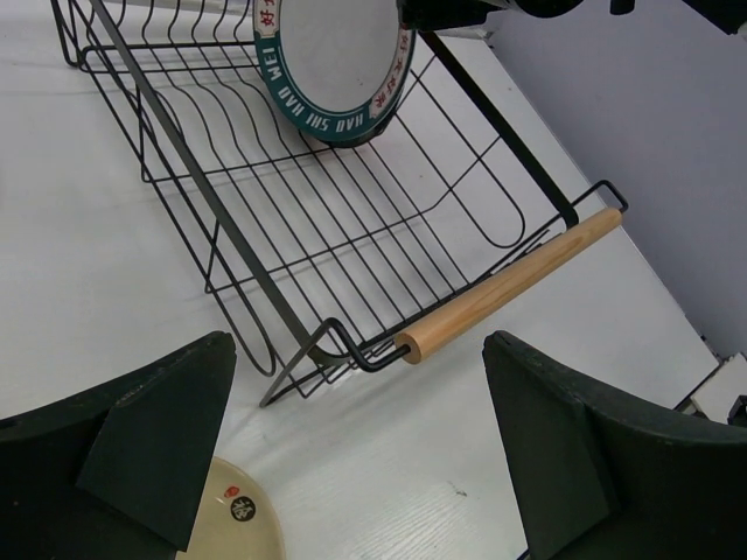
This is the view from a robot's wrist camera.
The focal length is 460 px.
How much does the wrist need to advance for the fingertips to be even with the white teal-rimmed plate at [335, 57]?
38.9 centimetres or so.
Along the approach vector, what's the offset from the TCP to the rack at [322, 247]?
23.9 centimetres from the fingertips.
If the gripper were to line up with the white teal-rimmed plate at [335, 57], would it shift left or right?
Hmm, left.
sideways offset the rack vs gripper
It comes to 4.8 centimetres to the left.
